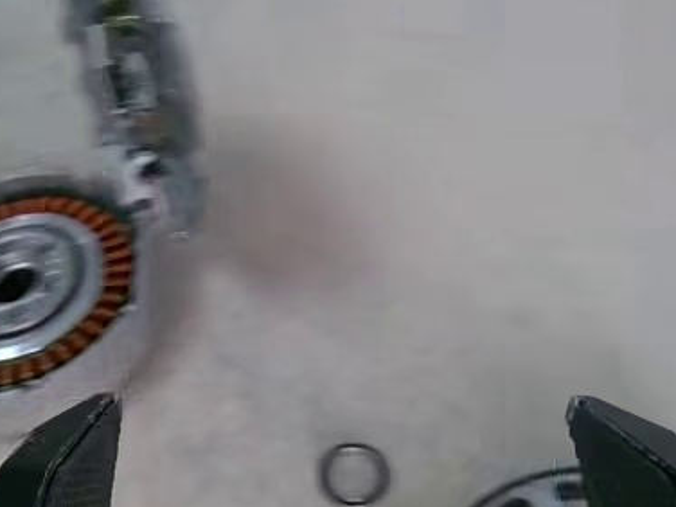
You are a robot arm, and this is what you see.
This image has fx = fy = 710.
In this image, the depth of the point at (295, 344) is roughly 21.8 cm.
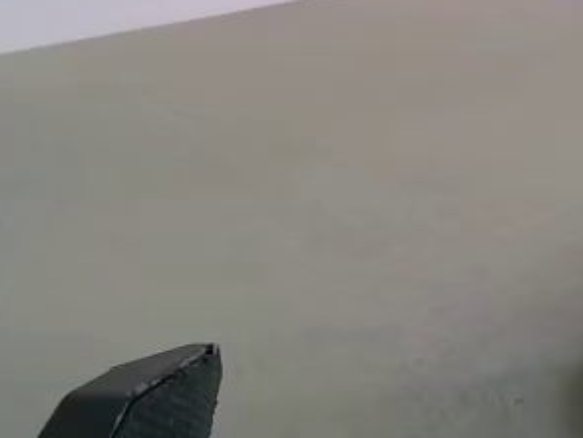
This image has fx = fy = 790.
In this image, the depth of the point at (542, 198) is roughly 34.8 cm.
